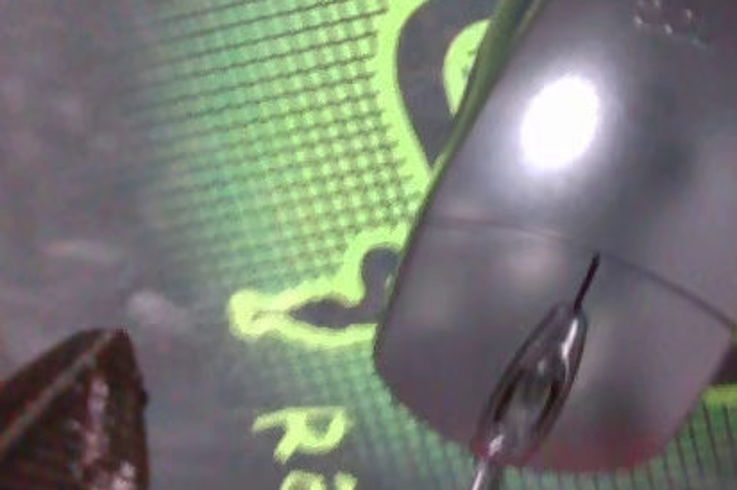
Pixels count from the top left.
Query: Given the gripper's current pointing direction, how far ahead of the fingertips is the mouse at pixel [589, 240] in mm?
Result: 53 mm.
